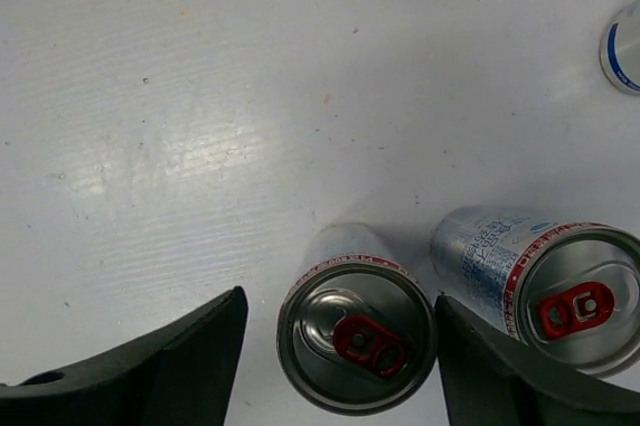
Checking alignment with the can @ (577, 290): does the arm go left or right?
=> right
